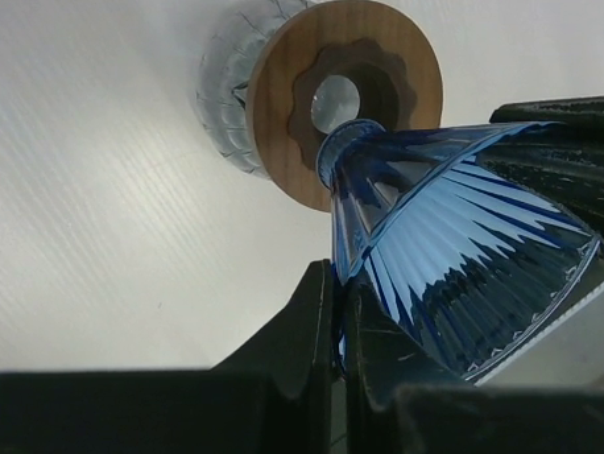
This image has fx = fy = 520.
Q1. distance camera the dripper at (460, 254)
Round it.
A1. ~18 cm

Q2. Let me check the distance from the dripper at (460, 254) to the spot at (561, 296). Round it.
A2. ~4 cm

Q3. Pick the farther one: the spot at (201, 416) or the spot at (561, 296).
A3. The spot at (561, 296)

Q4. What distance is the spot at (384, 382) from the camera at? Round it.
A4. ~7 cm

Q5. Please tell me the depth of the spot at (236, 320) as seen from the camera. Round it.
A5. ~39 cm

